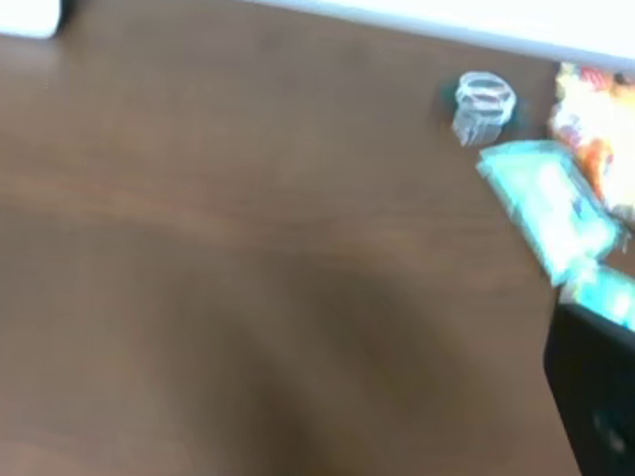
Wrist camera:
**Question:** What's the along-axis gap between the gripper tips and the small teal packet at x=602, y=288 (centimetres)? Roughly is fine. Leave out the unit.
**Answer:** 27

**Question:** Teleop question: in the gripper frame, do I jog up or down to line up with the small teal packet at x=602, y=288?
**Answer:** down

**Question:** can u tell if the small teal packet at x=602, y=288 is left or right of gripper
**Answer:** right

